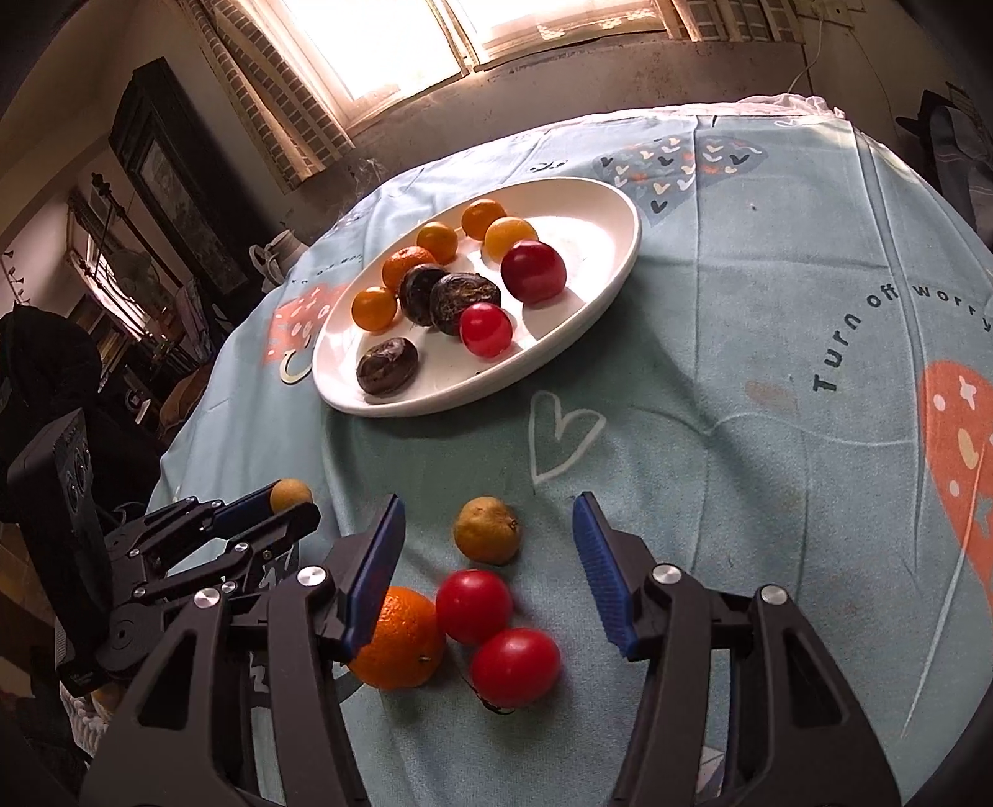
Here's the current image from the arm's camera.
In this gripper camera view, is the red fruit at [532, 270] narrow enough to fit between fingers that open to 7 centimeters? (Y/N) Y
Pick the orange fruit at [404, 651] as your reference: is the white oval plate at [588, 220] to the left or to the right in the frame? right
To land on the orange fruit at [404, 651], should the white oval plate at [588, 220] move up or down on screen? down
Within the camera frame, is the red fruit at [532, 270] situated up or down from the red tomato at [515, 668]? up
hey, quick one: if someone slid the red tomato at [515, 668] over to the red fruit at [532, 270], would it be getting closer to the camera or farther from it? farther
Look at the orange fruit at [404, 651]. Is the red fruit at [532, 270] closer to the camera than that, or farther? farther
